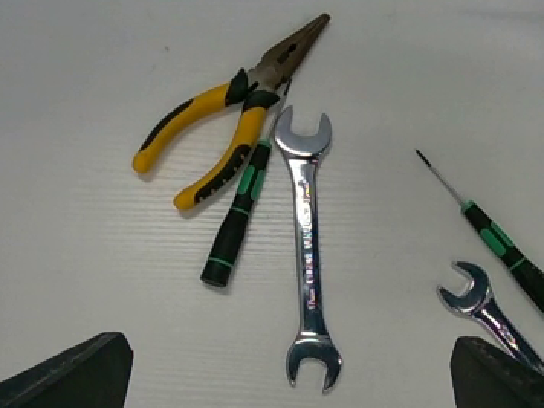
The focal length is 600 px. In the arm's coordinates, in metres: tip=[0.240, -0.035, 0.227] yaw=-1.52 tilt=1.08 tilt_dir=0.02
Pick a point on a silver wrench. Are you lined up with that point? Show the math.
Silver wrench: pixel (476, 304)
Where the gripper would land, going straight down: (281, 379)
Gap right in the image ≈ 0.120 m
Gap up in the image ≈ 0.046 m
Image right, in the arm's axes = (cos(yaw), sin(yaw)) = (cos(-1.52), sin(-1.52)) = (0.051, -0.999)
Image up, in the arm's axes = (-sin(yaw), cos(yaw)) = (0.999, 0.051)
Move = gap right · image right + gap up · image up = 0.120 · (0.051, -0.999) + 0.046 · (0.999, 0.051) = (0.052, -0.118) m
Goal = tip + move = (0.240, -0.035) + (0.052, -0.118) = (0.292, -0.153) m
Distance to move = √(0.052² + (-0.118)²) = 0.129 m
Lined up (within 0.02 m)? 0.129 ≥ 0.02, so no
